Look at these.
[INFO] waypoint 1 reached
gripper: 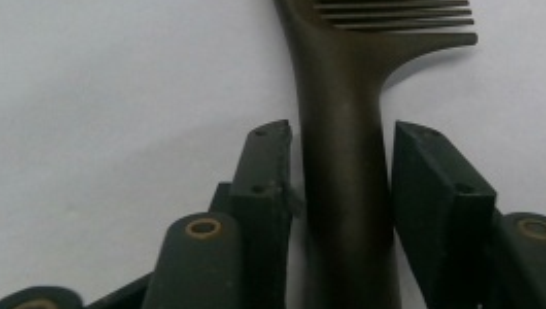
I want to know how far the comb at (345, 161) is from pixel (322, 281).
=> 1.0 inches
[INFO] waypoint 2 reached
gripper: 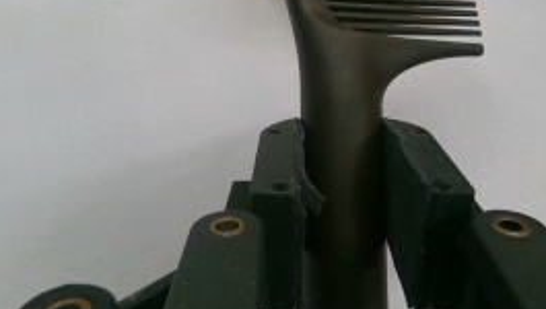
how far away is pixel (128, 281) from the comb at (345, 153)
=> 3.8 inches
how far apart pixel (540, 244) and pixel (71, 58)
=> 8.3 inches
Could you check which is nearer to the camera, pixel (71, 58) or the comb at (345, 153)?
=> The comb at (345, 153)
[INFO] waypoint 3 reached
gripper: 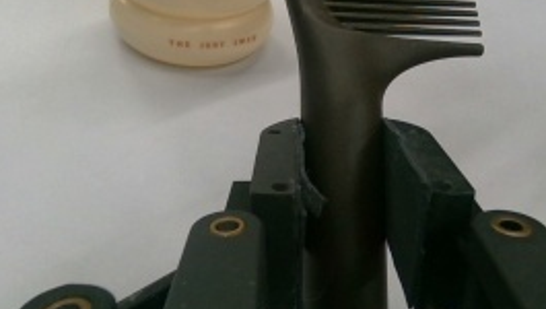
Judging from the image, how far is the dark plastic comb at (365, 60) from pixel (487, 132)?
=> 8.3 inches
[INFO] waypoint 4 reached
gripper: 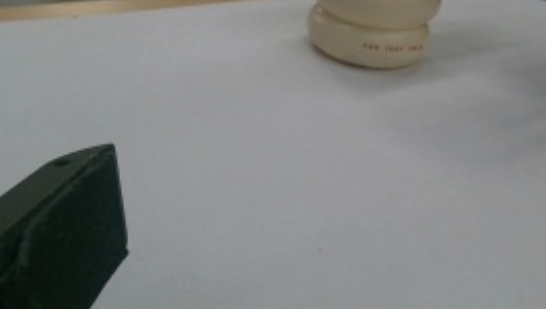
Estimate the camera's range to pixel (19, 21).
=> 14.4 inches
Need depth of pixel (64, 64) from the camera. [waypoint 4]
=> 12.3 inches
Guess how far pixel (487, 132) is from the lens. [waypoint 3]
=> 10.6 inches
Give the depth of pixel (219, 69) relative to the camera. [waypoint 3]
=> 11.2 inches
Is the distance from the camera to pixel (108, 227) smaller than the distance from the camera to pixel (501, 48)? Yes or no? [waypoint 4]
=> Yes
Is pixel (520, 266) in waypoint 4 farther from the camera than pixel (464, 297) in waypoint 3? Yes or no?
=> Yes
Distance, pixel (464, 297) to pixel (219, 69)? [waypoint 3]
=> 9.3 inches
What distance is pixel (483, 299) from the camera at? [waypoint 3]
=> 2.6 inches
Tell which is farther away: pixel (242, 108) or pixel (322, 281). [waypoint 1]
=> Pixel (242, 108)
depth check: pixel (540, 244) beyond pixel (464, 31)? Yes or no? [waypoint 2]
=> No
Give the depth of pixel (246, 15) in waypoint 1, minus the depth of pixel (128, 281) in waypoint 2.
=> -1.2 inches
